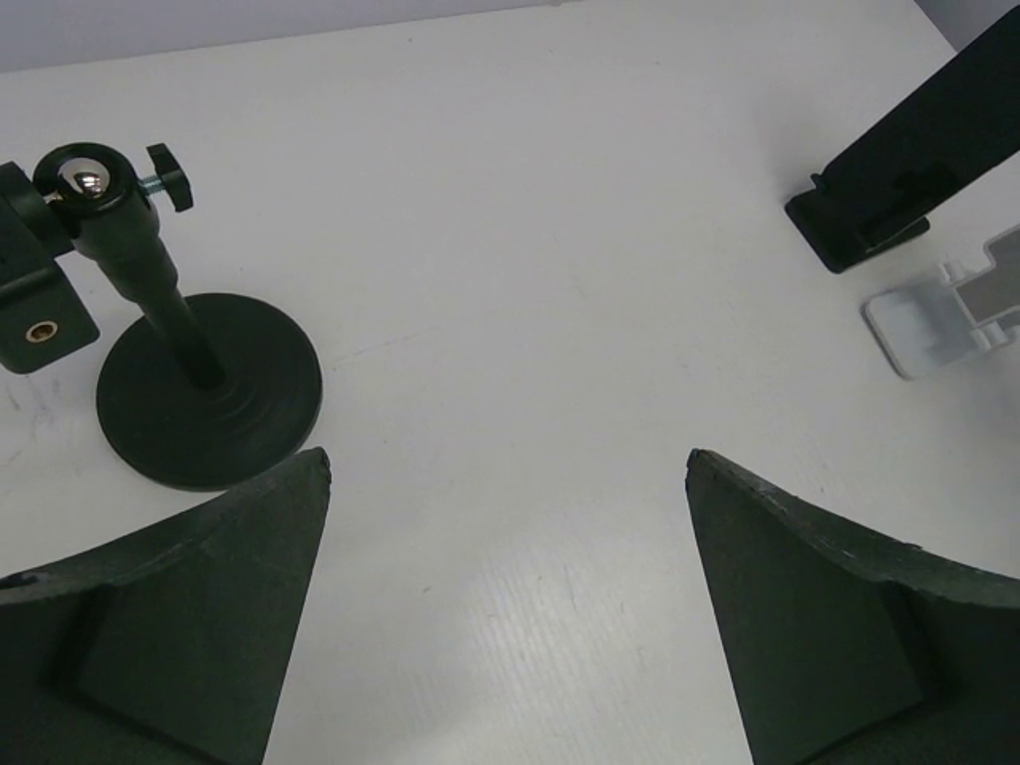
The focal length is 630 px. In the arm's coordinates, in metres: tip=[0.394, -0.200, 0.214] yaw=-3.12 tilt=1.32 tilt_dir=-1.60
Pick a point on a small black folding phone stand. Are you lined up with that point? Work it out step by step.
Small black folding phone stand: at (953, 128)
Going straight down, the gripper lands at: (432, 578)
Offset right in the picture ≈ 0.305 m
Offset up in the picture ≈ 0.271 m
Picture right, in the arm's axes = (cos(yaw), sin(yaw)) = (cos(-3.12), sin(-3.12)) = (-1.000, -0.022)
Picture up, in the arm's axes = (-sin(yaw), cos(yaw)) = (0.022, -1.000)
Move = offset right × picture right + offset up × picture up = 0.305 × (-1.000, -0.022) + 0.271 × (0.022, -1.000) = (-0.299, -0.278) m
Target = tip + move = (0.394, -0.200) + (-0.299, -0.278) = (0.095, -0.478) m
Length of the move = √((-0.299)² + (-0.278)²) = 0.408 m
Lined up (within 0.02 m)? 0.408 ≥ 0.02, so no
